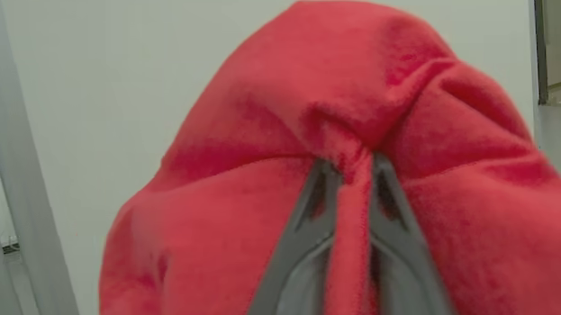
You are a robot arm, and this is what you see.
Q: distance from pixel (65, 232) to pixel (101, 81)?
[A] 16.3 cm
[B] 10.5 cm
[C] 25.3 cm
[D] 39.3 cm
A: [A] 16.3 cm
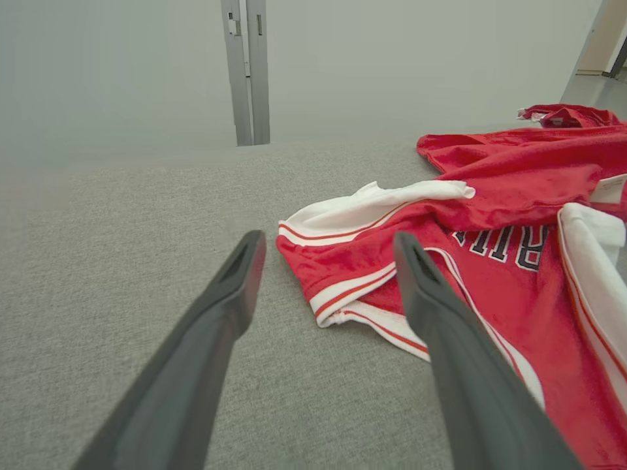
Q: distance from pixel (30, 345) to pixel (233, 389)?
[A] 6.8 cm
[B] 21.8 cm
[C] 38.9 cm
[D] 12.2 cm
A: [D] 12.2 cm
